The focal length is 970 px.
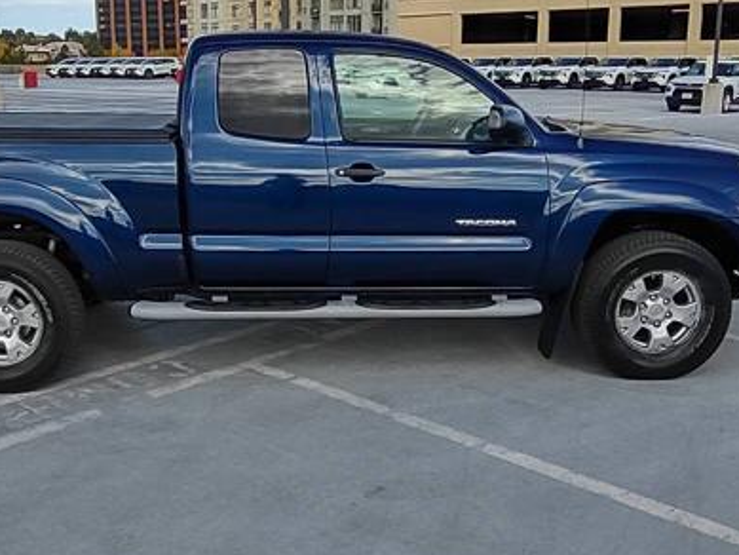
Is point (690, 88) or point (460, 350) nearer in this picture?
point (460, 350)

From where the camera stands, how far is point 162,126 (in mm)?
5503

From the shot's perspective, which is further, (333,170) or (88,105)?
(88,105)

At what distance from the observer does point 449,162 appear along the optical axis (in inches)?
204

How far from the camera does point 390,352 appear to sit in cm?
599

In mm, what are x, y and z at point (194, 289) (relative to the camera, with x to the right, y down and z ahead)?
(-956, 68, 5262)

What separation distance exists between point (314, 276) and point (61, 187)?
4.62 feet

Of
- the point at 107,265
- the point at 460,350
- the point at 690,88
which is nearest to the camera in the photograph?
the point at 107,265

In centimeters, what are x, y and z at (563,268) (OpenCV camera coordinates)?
(105, -5, 541)

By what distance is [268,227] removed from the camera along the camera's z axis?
5119 millimetres

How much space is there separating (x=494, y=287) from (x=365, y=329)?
4.20ft

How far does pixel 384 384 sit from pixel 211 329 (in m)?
1.60

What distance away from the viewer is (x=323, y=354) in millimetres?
5941

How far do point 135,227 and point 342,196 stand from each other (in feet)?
3.60

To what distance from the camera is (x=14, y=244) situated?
503 cm

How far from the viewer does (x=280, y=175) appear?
506 cm

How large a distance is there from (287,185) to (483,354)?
5.69 feet

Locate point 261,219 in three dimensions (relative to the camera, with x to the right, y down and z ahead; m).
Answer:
(-0.57, -0.31, 5.10)

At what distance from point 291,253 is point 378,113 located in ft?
2.93

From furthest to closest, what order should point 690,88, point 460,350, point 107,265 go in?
point 690,88, point 460,350, point 107,265

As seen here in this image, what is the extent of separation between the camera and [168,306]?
519 cm

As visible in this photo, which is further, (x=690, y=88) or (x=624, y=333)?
(x=690, y=88)

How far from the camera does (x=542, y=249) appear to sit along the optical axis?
5330 millimetres
